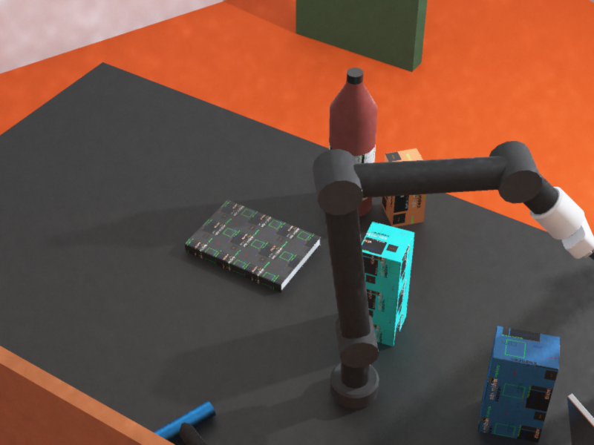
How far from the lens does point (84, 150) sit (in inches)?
81.32

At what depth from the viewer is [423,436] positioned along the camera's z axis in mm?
1524

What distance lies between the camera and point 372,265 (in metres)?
1.55

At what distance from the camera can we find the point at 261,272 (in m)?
1.76

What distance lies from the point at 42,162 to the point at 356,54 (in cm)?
218.4

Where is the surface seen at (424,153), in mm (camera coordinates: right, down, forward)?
(462, -252, 3512)

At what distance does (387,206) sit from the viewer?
1.89 metres

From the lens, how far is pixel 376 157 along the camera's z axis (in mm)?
3495

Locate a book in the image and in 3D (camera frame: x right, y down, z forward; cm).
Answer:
[253, 245], at (-8.1, 4.2, 181.7)

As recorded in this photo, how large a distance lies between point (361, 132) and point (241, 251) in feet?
1.03

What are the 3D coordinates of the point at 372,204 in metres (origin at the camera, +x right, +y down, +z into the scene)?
(0.150, -0.036, 1.931)

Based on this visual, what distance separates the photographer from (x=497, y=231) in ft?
6.13

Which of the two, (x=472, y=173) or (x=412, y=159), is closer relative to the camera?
(x=472, y=173)

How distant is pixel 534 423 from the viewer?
1484mm

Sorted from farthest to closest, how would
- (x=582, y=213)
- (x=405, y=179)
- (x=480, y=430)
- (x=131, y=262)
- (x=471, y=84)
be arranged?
(x=471, y=84)
(x=131, y=262)
(x=480, y=430)
(x=582, y=213)
(x=405, y=179)

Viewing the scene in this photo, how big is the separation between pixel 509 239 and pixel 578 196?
1581mm

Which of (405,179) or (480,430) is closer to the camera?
(405,179)

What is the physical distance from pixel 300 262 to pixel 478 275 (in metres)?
0.33
